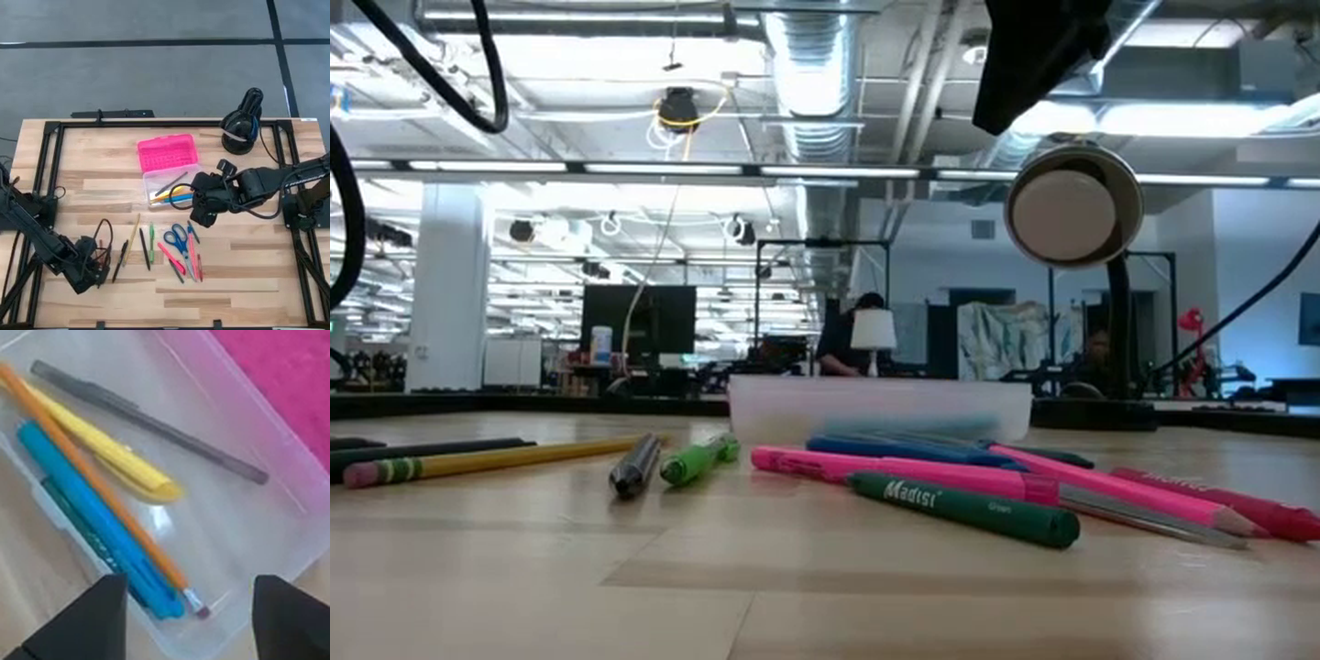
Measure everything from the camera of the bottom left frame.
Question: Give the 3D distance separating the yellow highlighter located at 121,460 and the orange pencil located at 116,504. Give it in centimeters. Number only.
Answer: 2.5

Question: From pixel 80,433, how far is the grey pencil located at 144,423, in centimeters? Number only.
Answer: 4.1

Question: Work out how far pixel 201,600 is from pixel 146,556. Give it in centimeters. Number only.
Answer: 4.0

